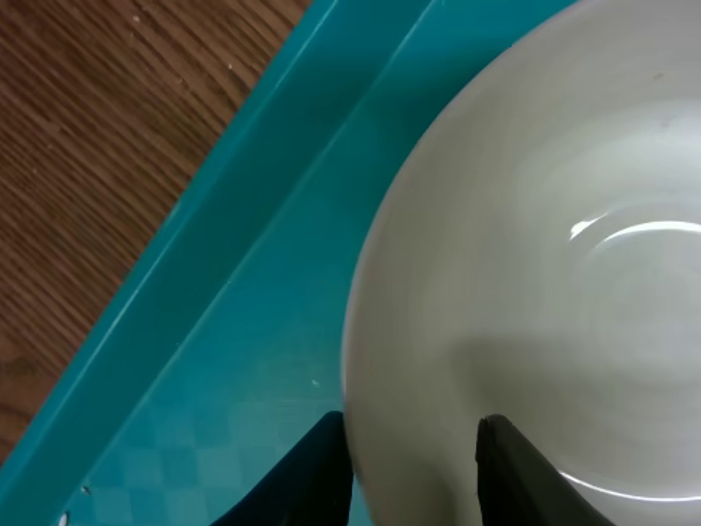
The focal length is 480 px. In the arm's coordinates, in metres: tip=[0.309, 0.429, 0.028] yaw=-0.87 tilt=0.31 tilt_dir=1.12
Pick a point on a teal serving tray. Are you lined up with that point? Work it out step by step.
Teal serving tray: at (198, 384)
Spot straight below the gripper: (427, 383)
Error right in the image ≈ -0.064 m
Error up in the image ≈ -0.005 m
Image right, in the arm's axes = (cos(yaw), sin(yaw)) = (cos(-0.87), sin(-0.87)) = (0.645, -0.764)
Image up, in the arm's axes = (-sin(yaw), cos(yaw)) = (0.764, 0.645)
Move = error right * image right + error up * image up = -0.064 * (0.645, -0.764) + (-0.005) * (0.764, 0.645) = (-0.045, 0.046) m
Target = tip + move = (0.309, 0.429) + (-0.045, 0.046) = (0.264, 0.475) m
Distance to move = sqrt((-0.045)^2 + 0.046^2) = 0.064 m
Lined up (within 0.02 m)? 0.064 >= 0.02, so no
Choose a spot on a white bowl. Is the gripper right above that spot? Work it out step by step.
White bowl: at (621, 282)
Spot straight below the gripper: (427, 383)
Error right in the image ≈ 0.046 m
Error up in the image ≈ 0.028 m
Image right, in the arm's axes = (cos(yaw), sin(yaw)) = (cos(-0.87), sin(-0.87)) = (0.645, -0.764)
Image up, in the arm's axes = (-sin(yaw), cos(yaw)) = (0.764, 0.645)
Move = error right * image right + error up * image up = 0.046 * (0.645, -0.764) + 0.028 * (0.764, 0.645) = (0.051, -0.017) m
Target = tip + move = (0.309, 0.429) + (0.051, -0.017) = (0.360, 0.412) m
Distance to move = sqrt(0.051^2 + (-0.017)^2) = 0.054 m
Lined up (within 0.02 m)? 0.054 >= 0.02, so no
